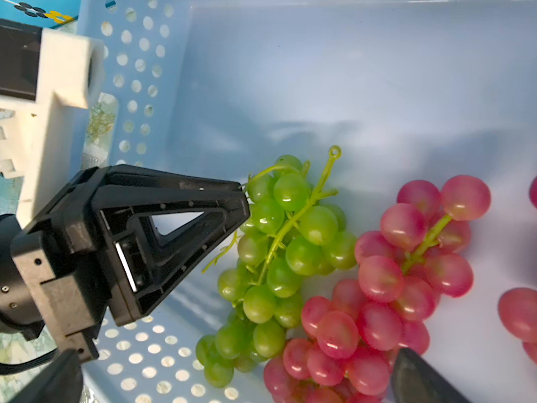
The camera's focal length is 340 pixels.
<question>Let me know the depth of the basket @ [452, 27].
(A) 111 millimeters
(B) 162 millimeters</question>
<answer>B</answer>
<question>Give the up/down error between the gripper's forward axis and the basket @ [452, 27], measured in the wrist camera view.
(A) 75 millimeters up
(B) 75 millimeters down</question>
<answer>A</answer>
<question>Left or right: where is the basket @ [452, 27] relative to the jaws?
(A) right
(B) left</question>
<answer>A</answer>
